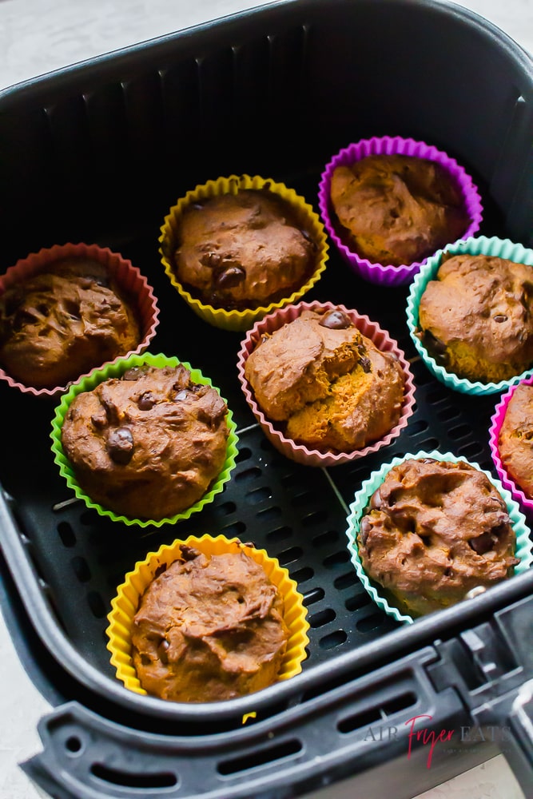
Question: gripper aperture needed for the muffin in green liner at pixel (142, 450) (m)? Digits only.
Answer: 0.069

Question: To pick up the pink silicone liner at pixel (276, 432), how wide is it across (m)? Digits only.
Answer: 0.069

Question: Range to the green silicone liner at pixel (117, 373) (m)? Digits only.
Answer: 0.439

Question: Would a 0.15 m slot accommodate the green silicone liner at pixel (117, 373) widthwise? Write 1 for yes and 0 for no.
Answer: 1

